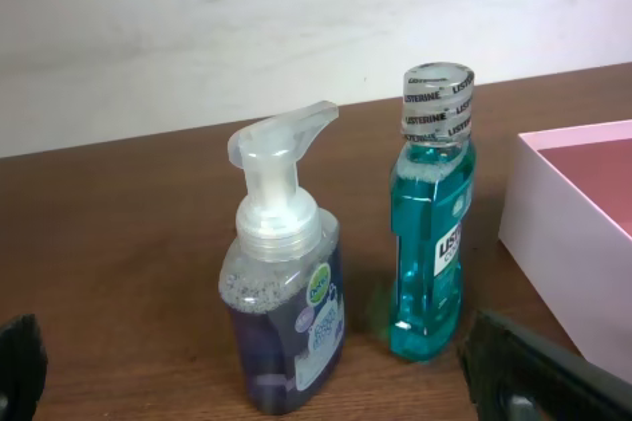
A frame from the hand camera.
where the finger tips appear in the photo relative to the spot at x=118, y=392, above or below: above
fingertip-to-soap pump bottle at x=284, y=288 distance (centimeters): 11
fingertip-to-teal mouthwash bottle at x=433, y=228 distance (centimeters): 14
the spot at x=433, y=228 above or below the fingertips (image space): above
